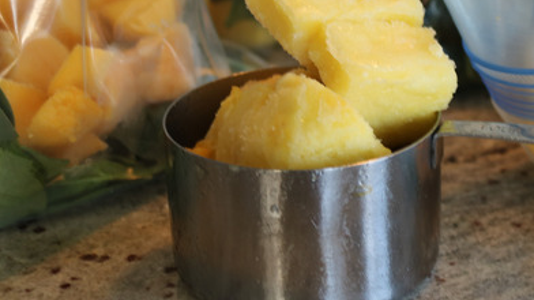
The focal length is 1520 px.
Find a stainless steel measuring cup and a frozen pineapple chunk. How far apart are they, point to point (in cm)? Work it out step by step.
Stainless steel measuring cup: at (338, 216), depth: about 46.1 cm
Frozen pineapple chunk: at (289, 127), depth: about 45.5 cm
Offset across the image: about 3.1 cm
Depth offset = 46.1 - 45.5 = 0.6 cm
Straight-line distance = sqrt(offset across the image^2 + depth offset^2) = sqrt(3.1^2 + 0.6^2) = 3.2 cm
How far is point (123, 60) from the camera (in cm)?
53.8
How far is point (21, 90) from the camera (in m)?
0.510
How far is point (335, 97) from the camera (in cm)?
45.8
